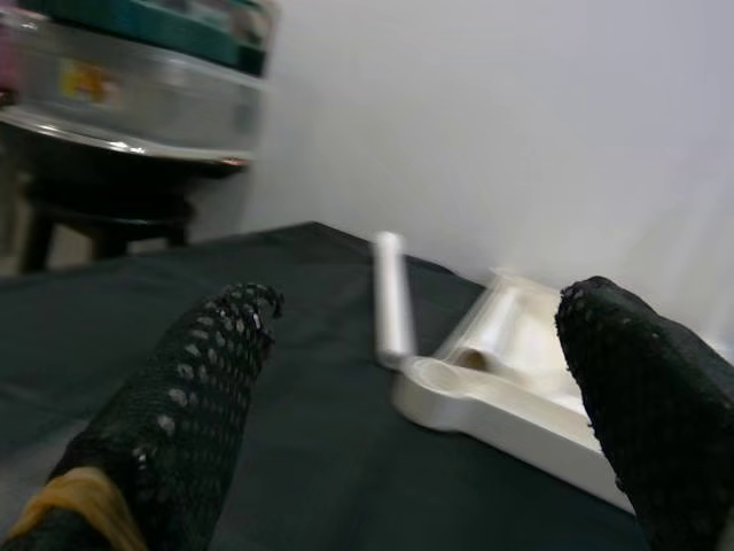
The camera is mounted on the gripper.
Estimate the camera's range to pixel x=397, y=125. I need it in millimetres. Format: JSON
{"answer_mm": 839}
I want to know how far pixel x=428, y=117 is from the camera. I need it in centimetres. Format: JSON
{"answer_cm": 82.5}
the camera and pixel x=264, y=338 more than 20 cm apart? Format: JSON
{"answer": false}
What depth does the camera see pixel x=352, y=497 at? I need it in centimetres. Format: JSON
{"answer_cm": 27.4}
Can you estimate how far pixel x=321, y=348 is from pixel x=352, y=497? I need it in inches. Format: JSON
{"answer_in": 6.7}
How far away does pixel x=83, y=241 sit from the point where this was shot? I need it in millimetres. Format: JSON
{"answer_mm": 817}
